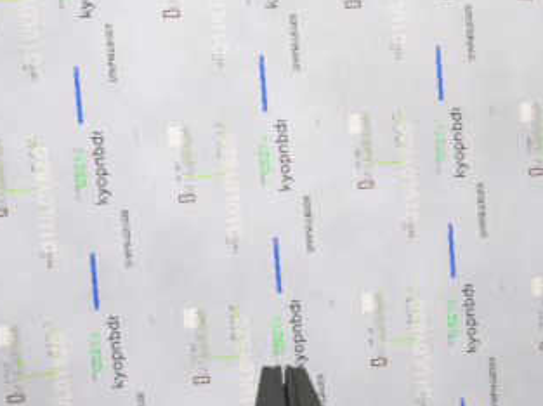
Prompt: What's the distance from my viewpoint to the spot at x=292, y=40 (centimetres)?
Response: 22.5 centimeters

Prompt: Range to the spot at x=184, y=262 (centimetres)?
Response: 21.6 centimeters

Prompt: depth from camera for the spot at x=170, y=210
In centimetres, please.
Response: 21.7 centimeters

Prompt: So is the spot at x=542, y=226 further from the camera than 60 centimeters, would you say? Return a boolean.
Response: false

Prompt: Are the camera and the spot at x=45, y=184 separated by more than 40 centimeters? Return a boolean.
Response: false

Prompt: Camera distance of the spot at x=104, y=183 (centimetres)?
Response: 21.4 centimeters

